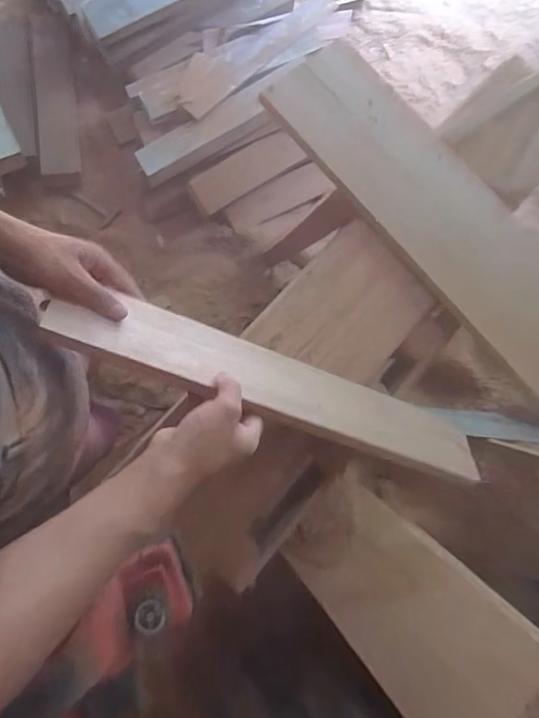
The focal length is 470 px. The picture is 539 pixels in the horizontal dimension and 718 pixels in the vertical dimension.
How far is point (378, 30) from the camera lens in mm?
1453

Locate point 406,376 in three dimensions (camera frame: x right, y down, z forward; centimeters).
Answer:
(18.4, 1.4, 71.1)

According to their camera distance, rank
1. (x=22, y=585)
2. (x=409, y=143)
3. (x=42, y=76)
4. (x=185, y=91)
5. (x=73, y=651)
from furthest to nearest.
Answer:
(x=42, y=76), (x=185, y=91), (x=409, y=143), (x=73, y=651), (x=22, y=585)

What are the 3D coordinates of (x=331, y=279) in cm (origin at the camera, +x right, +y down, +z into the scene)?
(7.8, -11.5, 64.1)

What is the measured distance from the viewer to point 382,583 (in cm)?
93.0

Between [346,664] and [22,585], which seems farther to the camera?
[346,664]

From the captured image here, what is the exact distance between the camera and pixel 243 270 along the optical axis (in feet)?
4.359

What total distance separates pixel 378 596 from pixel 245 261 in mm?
834

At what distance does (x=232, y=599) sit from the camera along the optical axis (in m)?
1.326

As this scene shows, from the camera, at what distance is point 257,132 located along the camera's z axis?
1200 mm

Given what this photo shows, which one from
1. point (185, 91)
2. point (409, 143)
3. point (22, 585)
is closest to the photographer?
point (22, 585)

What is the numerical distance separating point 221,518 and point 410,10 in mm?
1711

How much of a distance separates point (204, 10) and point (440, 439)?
1250 millimetres

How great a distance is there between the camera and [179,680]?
1.211 metres

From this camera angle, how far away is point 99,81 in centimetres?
122.8

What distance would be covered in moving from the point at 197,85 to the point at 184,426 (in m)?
1.054

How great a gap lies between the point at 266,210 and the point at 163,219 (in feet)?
1.010

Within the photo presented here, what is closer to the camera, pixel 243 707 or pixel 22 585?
pixel 22 585

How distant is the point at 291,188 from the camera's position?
1348 mm

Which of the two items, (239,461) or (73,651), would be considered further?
(239,461)

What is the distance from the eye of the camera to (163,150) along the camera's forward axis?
3.784ft

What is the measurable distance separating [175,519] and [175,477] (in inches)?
8.48

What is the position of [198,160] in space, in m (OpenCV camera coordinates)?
(-0.201, -0.561, 1.206)
